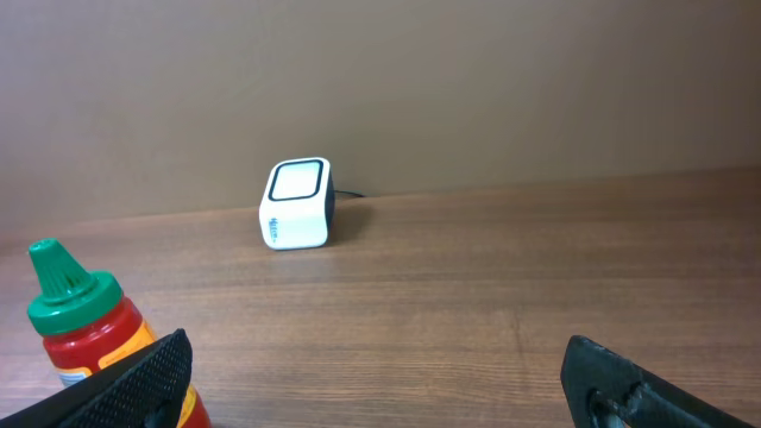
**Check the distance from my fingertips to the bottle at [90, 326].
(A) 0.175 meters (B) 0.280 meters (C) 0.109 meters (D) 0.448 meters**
(A)

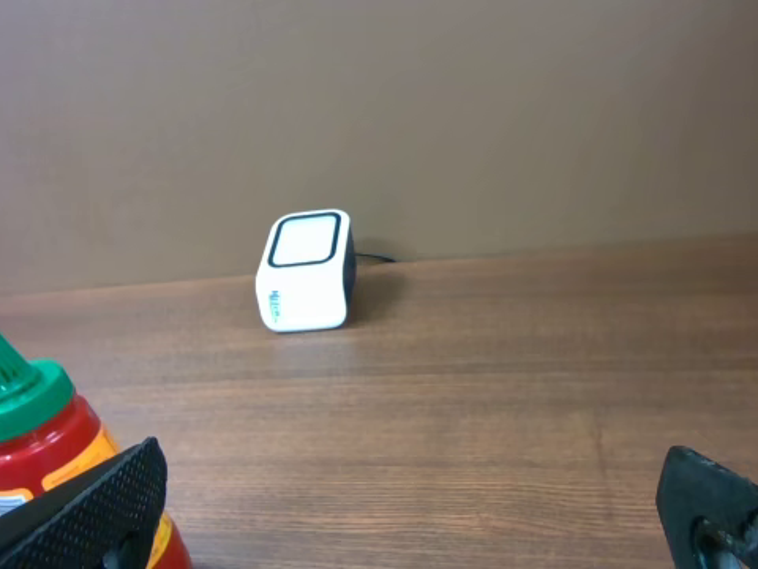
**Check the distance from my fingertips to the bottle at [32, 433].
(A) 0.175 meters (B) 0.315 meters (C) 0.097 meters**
(A)

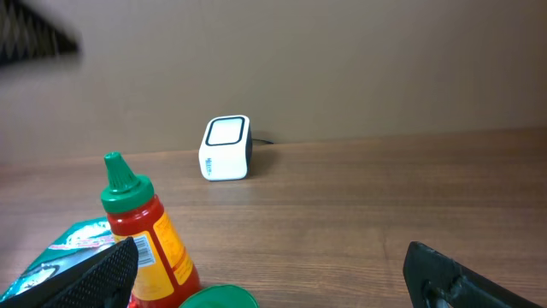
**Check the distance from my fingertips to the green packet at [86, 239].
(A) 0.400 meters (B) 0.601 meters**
(A)

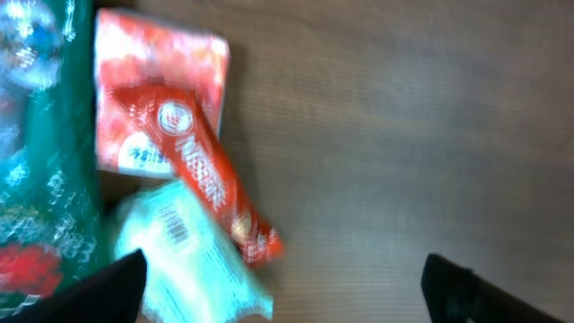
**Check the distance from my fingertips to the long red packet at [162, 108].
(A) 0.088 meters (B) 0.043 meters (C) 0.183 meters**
(A)

